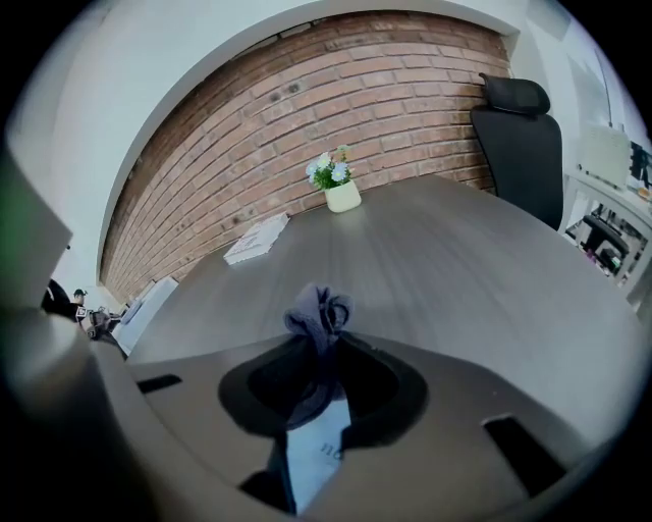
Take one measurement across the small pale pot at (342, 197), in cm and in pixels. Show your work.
True span ≈ 10.0 cm
Edges: (327, 203), (358, 192)
Span in pixels = √((358 - 327)² + (203 - 192)²) = 33 px
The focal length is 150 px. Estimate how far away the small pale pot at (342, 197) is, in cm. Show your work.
Distance from the camera = focal length · true span / span in pixels = 150 · 10.0 / 33 = 45.5 cm
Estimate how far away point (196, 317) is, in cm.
29.8
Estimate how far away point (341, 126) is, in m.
0.43
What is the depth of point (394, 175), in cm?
51.1
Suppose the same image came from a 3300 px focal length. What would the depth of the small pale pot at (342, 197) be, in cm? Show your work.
Distance from the camera = focal length · true span / span in pixels = 3300 · 10.0 / 33 = 1000.0 cm
